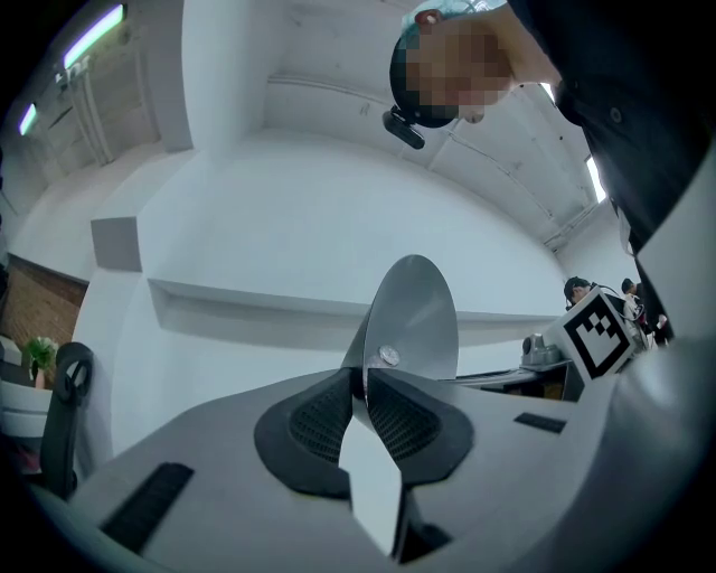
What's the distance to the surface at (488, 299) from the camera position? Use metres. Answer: 0.834
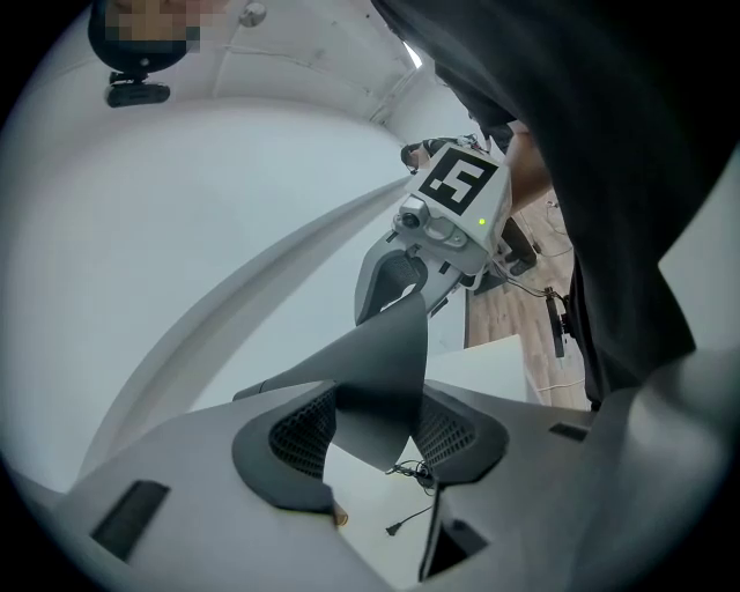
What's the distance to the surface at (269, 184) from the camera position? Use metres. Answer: 0.661
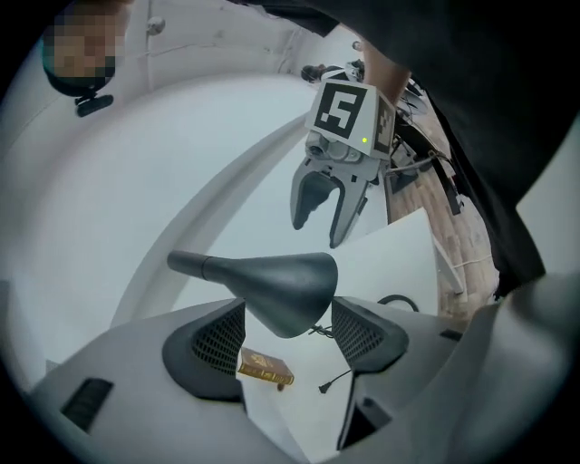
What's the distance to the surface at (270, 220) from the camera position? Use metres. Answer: 0.796
